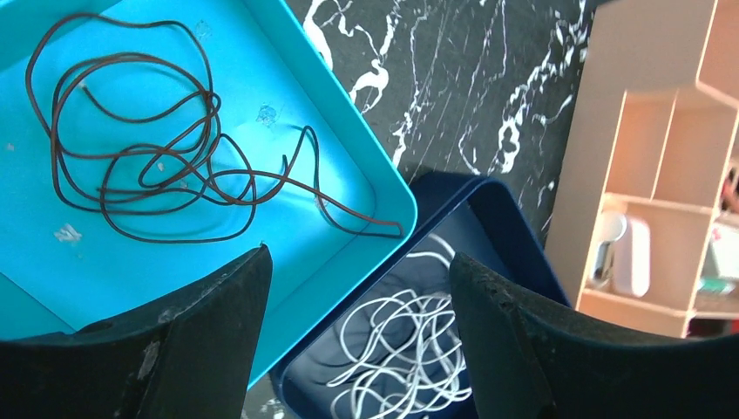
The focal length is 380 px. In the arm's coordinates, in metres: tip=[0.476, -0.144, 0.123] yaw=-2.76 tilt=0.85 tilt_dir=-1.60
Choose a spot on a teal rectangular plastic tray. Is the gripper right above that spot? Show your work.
Teal rectangular plastic tray: at (75, 281)
Spot straight below the gripper: (293, 223)
Gap right in the picture ≈ -0.118 m
Gap up in the picture ≈ -0.025 m
Picture right, in the arm's axes = (cos(yaw), sin(yaw)) = (cos(-2.76), sin(-2.76)) = (-0.928, -0.372)
Picture up, in the arm's axes = (-sin(yaw), cos(yaw)) = (0.372, -0.928)
Move = gap right × picture right + gap up × picture up = -0.118 × (-0.928, -0.372) + (-0.025) × (0.372, -0.928) = (0.100, 0.067) m
New position = tip + move = (0.476, -0.144) + (0.100, 0.067) = (0.576, -0.077) m
Distance to move = √(0.100² + 0.067²) = 0.120 m
Lined up (within 0.02 m)? 0.120 ≥ 0.02, so no
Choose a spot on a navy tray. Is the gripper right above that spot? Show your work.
Navy tray: at (308, 367)
Spot straight below the gripper: (293, 223)
Gap right in the picture ≈ 0.009 m
Gap up in the picture ≈ -0.102 m
Picture right, in the arm's axes = (cos(yaw), sin(yaw)) = (cos(-2.76), sin(-2.76)) = (-0.928, -0.372)
Picture up, in the arm's axes = (-sin(yaw), cos(yaw)) = (0.372, -0.928)
Move = gap right × picture right + gap up × picture up = 0.009 × (-0.928, -0.372) + (-0.102) × (0.372, -0.928) = (-0.046, 0.091) m
New position = tip + move = (0.476, -0.144) + (-0.046, 0.091) = (0.430, -0.053) m
Distance to move = √((-0.046)² + 0.091²) = 0.102 m
Lined up (within 0.02 m)? 0.102 ≥ 0.02, so no
